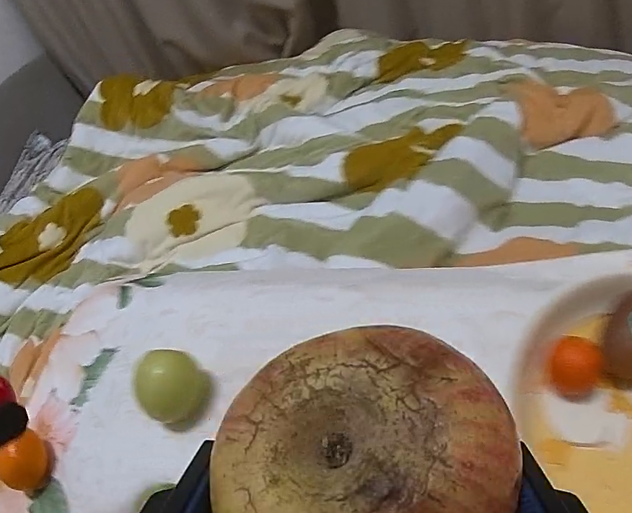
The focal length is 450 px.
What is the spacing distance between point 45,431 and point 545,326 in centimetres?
44.3

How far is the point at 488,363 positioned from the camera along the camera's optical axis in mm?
272

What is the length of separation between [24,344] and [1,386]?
0.76 meters

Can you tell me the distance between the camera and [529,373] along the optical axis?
237 mm

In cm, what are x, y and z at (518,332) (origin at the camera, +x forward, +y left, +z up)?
(28.0, -13.9, -4.9)

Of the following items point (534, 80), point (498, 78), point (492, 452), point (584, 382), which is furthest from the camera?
point (498, 78)

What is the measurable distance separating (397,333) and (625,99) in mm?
915

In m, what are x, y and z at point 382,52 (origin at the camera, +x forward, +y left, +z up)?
(1.074, -0.160, 0.547)

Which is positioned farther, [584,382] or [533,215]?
[533,215]

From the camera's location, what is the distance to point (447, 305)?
12.31 inches

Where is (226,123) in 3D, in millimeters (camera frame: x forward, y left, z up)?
(991, 209, 315)

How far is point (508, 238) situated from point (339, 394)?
1.806 ft

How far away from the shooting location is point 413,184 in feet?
1.93

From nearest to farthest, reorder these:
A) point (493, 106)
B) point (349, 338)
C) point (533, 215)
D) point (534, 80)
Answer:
point (349, 338) < point (533, 215) < point (493, 106) < point (534, 80)

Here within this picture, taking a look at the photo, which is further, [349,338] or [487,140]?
[487,140]

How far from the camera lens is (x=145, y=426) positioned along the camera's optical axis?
1.052ft

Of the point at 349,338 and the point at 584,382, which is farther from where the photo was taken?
the point at 584,382

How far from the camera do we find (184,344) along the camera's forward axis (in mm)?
367

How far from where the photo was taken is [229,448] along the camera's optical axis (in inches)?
3.40

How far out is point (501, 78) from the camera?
843 millimetres

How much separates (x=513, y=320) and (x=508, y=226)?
348 millimetres

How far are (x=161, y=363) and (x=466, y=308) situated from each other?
22.3 cm

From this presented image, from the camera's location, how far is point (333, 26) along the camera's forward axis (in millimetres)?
1259
